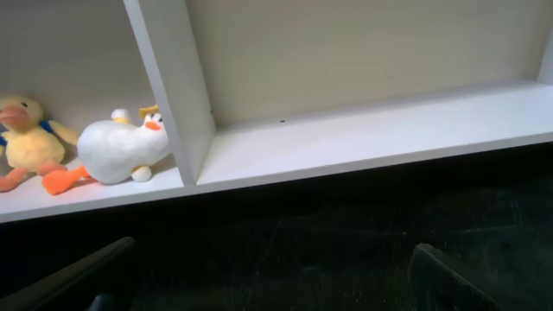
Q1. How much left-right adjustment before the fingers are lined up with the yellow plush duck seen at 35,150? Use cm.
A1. 34.1 cm to the left.

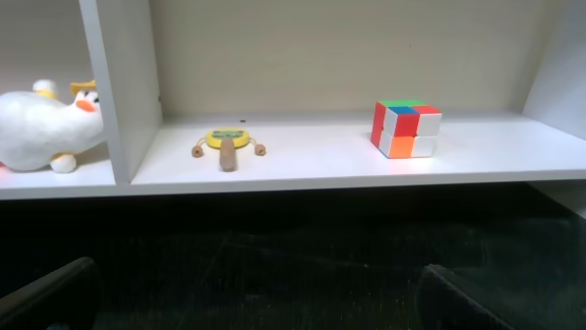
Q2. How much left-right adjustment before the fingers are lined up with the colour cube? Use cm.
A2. 14.6 cm to the right.

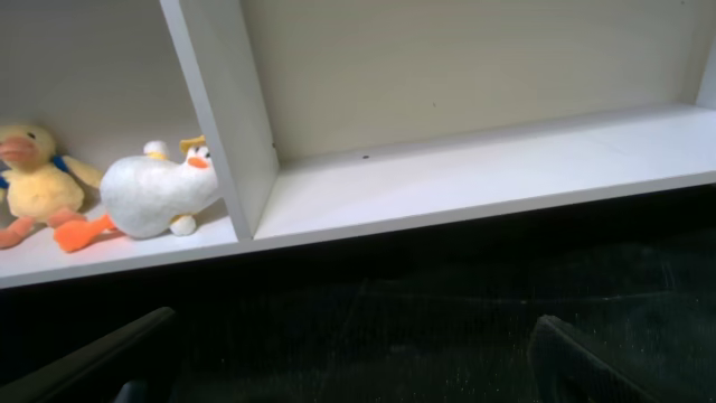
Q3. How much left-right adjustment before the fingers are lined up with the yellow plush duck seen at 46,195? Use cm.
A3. 34.1 cm to the left.

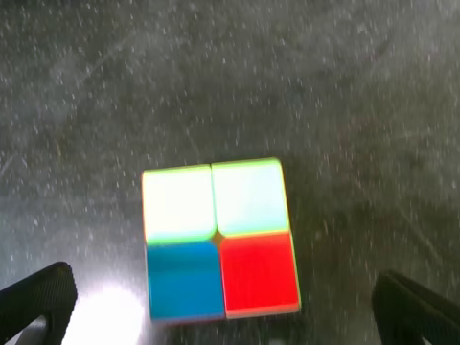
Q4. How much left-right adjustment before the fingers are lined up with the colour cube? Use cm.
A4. 0.3 cm to the left.

